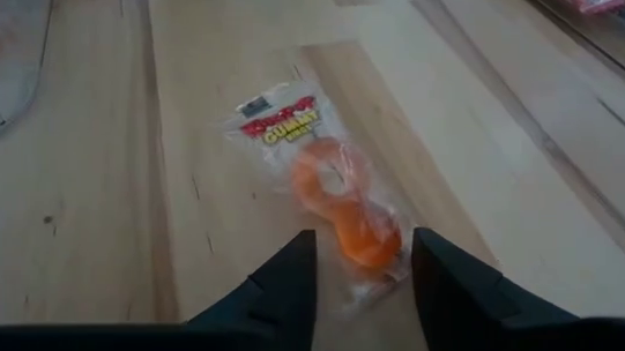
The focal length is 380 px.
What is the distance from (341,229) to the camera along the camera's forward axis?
116 millimetres

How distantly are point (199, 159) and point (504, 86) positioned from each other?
133mm

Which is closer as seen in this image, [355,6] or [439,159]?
[439,159]

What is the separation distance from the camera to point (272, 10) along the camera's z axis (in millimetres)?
190

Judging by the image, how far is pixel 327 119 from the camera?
0.146 meters

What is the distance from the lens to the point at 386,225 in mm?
118

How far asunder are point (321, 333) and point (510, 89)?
0.436 ft

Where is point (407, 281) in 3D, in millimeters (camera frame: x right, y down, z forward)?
(28, 31, 108)

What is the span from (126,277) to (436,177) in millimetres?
103

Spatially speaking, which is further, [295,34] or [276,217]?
[295,34]

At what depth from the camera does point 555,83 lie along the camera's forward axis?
0.168 meters

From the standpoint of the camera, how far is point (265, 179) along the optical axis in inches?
5.02

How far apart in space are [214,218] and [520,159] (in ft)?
0.368

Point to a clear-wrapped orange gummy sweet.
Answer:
(334,206)

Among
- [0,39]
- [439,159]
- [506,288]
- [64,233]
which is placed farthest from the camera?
[0,39]

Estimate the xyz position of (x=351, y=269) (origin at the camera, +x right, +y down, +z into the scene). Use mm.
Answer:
(12, 28, 109)

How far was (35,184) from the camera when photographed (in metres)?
0.122

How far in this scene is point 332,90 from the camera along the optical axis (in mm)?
156
